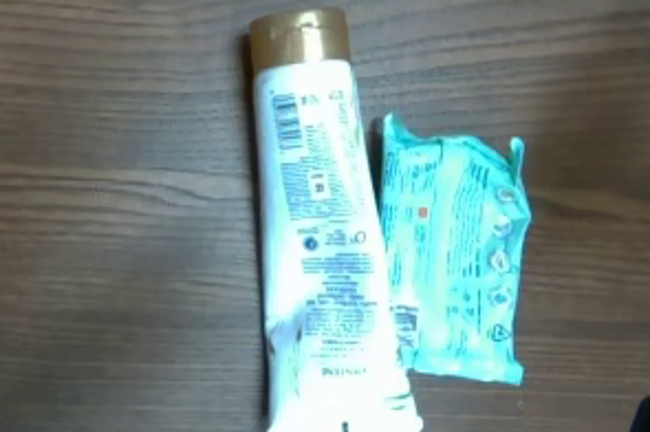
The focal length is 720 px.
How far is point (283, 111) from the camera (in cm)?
33.2
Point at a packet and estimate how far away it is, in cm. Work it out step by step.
Position in the image: (457, 214)
Edge pixels: (448, 372), (458, 137)
Apparent size = sqrt((458 - 448)^2 + (372 - 137)^2) = 235 px
Actual size ≈ 11.7 cm
Distance = focal length * actual size / apparent size = 720 * 11.7 / 235 = 35.8 cm
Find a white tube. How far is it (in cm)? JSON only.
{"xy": [338, 386], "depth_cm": 33.9}
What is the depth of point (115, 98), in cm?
36.3
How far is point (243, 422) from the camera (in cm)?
36.6
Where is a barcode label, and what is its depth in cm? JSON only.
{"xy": [285, 102], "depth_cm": 33.1}
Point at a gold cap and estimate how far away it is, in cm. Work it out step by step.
Position in the image: (305, 36)
Edge pixels: (251, 46), (347, 32)
Apparent size = sqrt((347 - 251)^2 + (46 - 32)^2) = 97 px
Actual size ≈ 4.6 cm
Distance = focal length * actual size / apparent size = 720 * 4.6 / 97 = 34.1 cm
